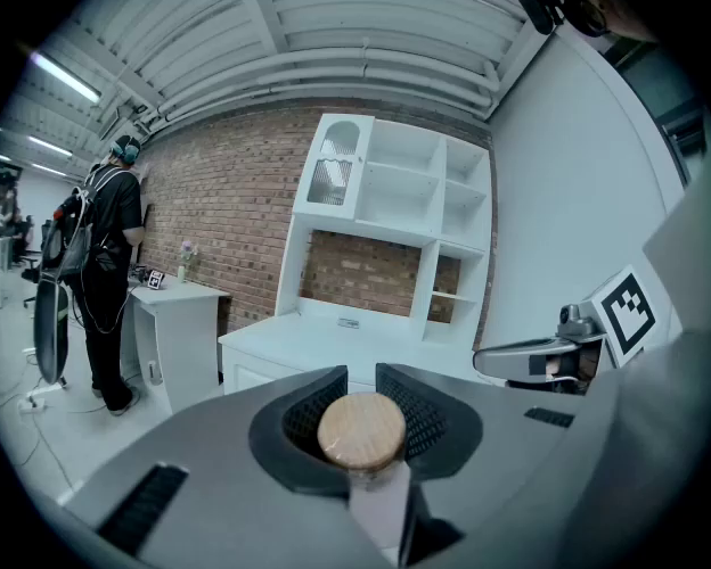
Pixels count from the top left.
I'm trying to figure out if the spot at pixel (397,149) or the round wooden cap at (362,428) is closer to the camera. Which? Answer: round wooden cap at (362,428)
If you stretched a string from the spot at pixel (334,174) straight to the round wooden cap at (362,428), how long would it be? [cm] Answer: 91.2
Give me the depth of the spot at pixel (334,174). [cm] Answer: 74.5
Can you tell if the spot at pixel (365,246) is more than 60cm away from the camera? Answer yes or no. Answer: Yes.
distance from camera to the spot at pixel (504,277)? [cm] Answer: 93.0
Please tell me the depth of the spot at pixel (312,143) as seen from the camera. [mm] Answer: 736
